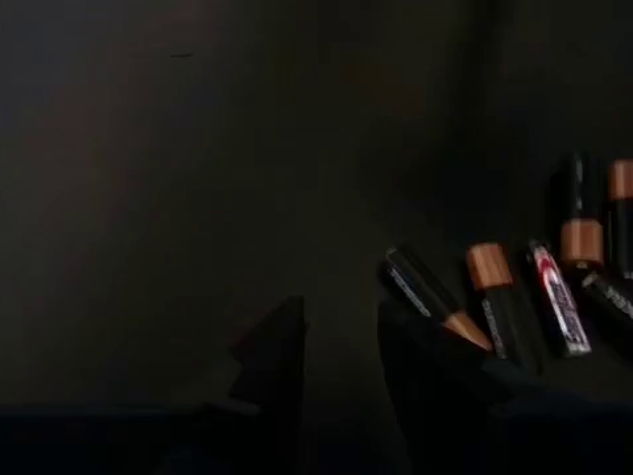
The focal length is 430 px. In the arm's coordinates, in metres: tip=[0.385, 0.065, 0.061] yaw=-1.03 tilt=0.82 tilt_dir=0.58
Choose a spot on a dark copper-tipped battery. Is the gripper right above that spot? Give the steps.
Dark copper-tipped battery: pixel (627, 173)
Where the gripper would land: (334, 360)
Error right in the picture ≈ 0.118 m
Error up in the picture ≈ 0.067 m
Picture right, in the arm's axes = (cos(yaw), sin(yaw)) = (cos(-1.03), sin(-1.03)) = (0.515, -0.857)
Picture up, in the arm's axes = (-sin(yaw), cos(yaw)) = (0.857, 0.515)
Move = error right × picture right + error up × picture up = 0.118 × (0.515, -0.857) + 0.067 × (0.857, 0.515) = (0.118, -0.067) m
Target = tip + move = (0.385, 0.065) + (0.118, -0.067) = (0.503, -0.002) m
Length of the move = √(0.118² + (-0.067)²) = 0.136 m
Lined up (within 0.02 m)? 0.136 ≥ 0.02, so no
